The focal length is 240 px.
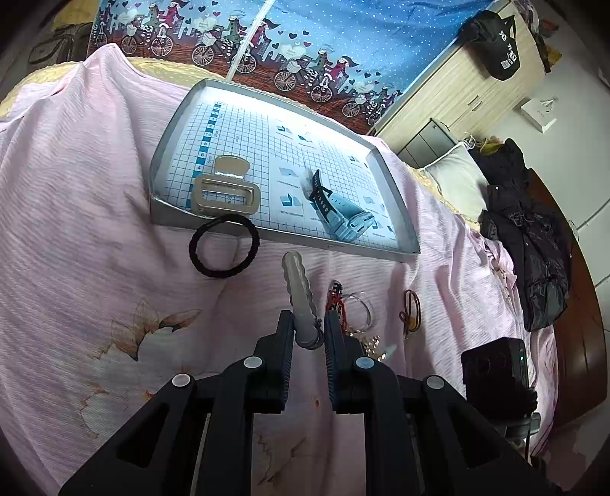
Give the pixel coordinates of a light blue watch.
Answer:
[339, 212]

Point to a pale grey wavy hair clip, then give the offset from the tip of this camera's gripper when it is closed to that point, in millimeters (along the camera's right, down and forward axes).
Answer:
(299,290), offset (-3, -17, -4)

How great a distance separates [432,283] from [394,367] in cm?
20.1

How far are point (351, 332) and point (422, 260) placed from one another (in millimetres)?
232

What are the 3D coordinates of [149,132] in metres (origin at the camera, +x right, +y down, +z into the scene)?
(-0.178, -0.142, 0.193)

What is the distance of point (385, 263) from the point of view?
0.31 m

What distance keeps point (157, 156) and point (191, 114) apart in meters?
0.13

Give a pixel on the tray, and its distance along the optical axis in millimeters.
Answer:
[397,198], 380 millimeters

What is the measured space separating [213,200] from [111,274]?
10.4cm

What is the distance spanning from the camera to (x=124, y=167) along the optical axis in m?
0.15

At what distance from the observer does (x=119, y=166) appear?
15.3 centimetres

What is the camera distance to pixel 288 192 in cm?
27.4

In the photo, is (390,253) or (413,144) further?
(413,144)

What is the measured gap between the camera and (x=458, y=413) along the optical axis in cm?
4.8

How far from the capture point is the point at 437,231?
0.46 m

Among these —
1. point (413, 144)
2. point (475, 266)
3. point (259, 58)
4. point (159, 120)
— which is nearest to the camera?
point (159, 120)

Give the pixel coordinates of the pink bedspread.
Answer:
(76, 191)

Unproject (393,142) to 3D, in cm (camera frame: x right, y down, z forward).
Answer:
(52.3, -69.1, 122.1)

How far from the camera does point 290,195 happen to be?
0.897ft

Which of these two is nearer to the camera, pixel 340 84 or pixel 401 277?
pixel 401 277

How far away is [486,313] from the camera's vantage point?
1.306 ft

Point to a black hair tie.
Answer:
(224, 250)

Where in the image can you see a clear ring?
[349,305]
